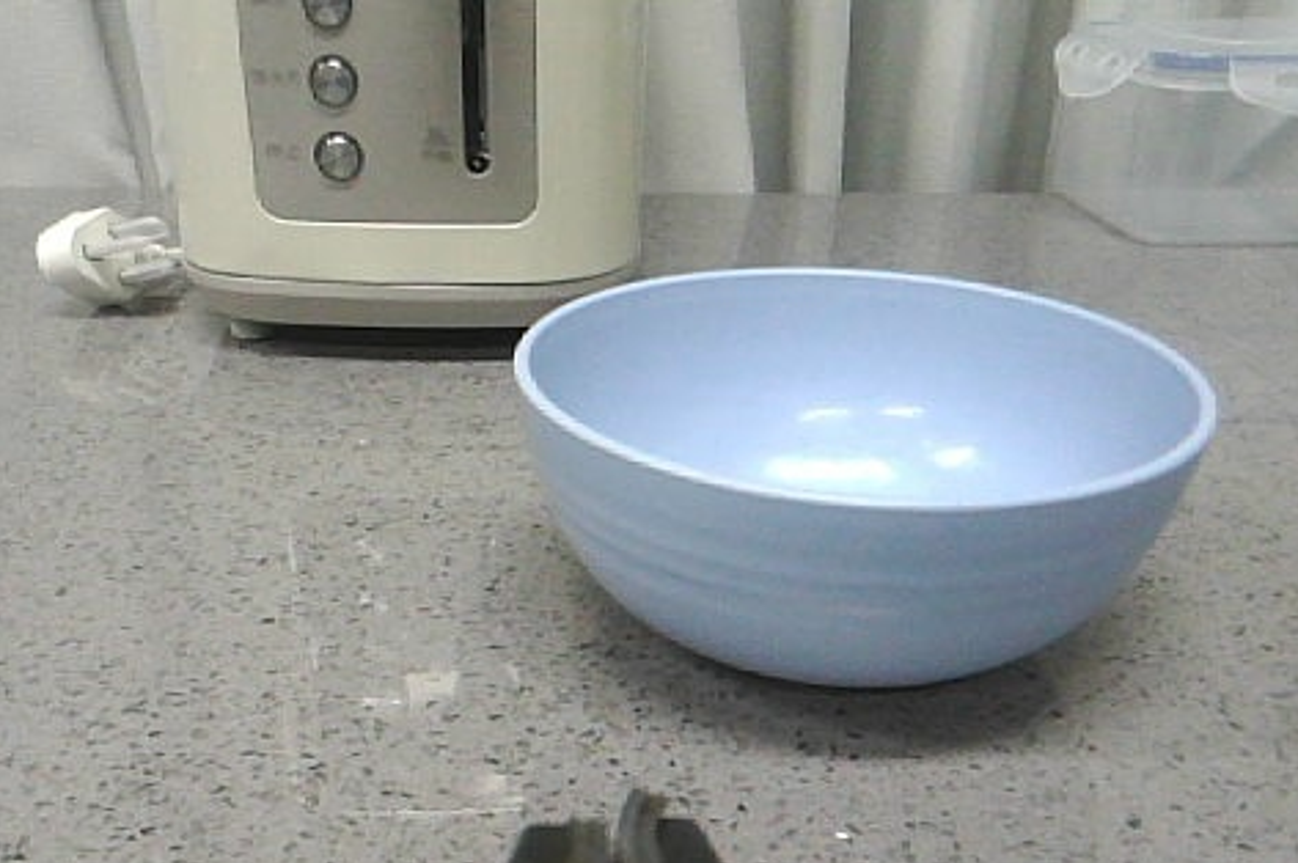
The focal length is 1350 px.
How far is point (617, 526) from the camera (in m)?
0.23
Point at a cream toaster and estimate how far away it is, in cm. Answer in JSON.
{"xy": [405, 152], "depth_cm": 39.6}
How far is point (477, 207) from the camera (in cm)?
40.5
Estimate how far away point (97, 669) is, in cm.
26.9
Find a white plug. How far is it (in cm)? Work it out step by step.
Position in the image: (108, 256)
Opposite edges: (110, 210), (110, 306)
Apparent size = 306 - 210 = 96 px
Physical size ≈ 3.3 cm
Distance from the camera = focal length · physical size / apparent size = 1350 · 3.3 / 96 = 46.4 cm
